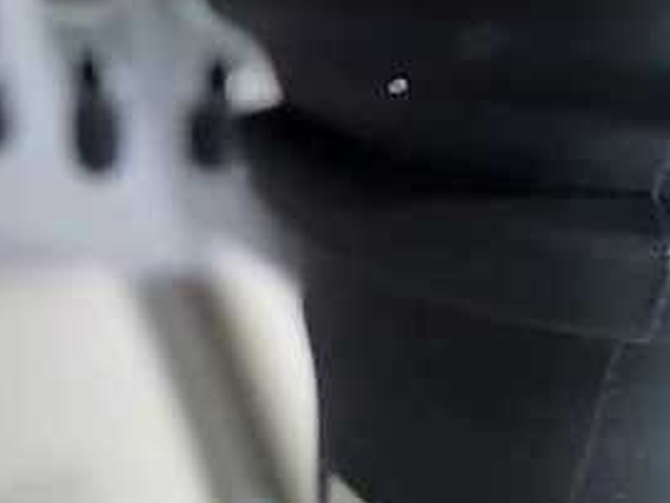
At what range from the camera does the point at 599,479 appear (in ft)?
0.278

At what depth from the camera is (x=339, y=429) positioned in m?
0.093

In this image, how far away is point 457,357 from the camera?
81 mm

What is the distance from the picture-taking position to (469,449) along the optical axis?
0.278 feet

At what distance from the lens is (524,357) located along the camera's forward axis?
0.260 feet

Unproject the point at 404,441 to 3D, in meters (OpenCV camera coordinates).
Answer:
(0.007, 0.021, 0.088)

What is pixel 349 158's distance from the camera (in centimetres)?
7.6

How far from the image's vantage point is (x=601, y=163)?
0.071 metres

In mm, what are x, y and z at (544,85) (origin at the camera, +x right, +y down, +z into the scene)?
(16, -13, 67)

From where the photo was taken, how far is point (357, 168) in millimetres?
75

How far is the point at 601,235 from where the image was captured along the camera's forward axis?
0.231 feet

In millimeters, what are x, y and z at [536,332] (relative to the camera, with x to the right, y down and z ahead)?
(18, 8, 77)

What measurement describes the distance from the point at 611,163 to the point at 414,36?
2.0 cm
